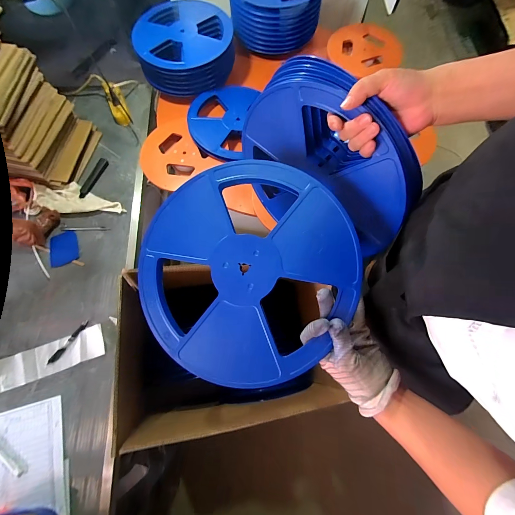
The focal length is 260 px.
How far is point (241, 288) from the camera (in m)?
0.377
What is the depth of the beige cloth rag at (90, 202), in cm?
83.9
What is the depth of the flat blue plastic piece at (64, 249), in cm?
81.1
